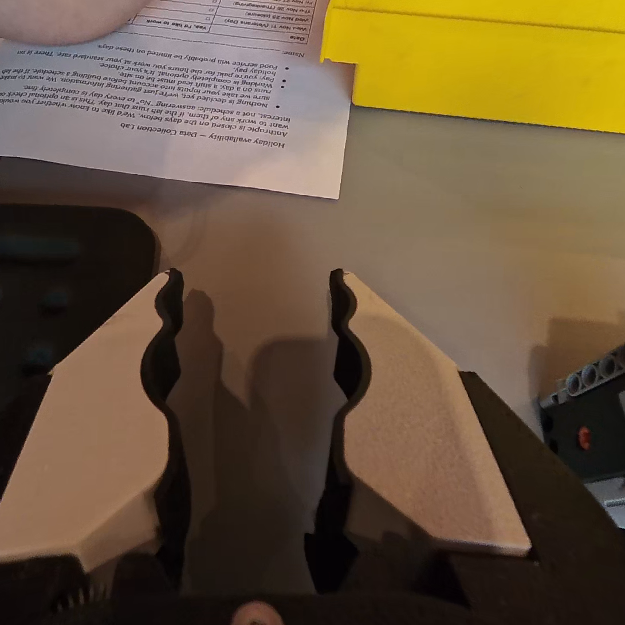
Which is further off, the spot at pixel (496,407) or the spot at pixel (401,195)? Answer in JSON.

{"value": "spot at pixel (401,195)"}

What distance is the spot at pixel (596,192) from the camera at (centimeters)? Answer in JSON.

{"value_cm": 22.3}

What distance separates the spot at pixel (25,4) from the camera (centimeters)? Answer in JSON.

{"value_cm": 19.4}

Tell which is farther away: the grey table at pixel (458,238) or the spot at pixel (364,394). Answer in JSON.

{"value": "grey table at pixel (458,238)"}

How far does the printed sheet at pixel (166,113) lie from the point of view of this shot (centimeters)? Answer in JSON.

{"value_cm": 22.3}

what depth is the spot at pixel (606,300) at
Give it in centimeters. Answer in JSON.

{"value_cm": 19.6}

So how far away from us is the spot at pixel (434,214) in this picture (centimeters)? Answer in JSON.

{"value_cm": 20.9}

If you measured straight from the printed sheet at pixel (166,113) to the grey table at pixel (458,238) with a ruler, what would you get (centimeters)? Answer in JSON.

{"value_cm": 15.1}

